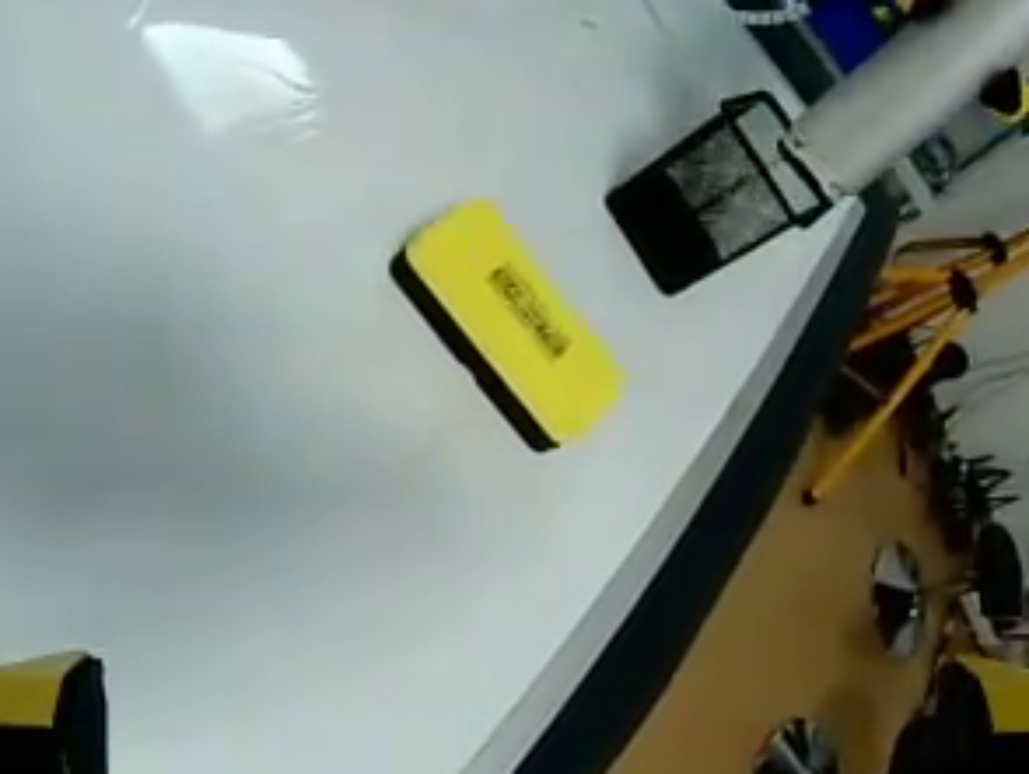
Q1. Check the length of the eraser. No need to be exact. Reply in plain English.
A1. 4 inches.

Q2. What's the camera depth reading for the eraser? No need to be exact. Reply in plain English.
A2. Maybe 12 inches.

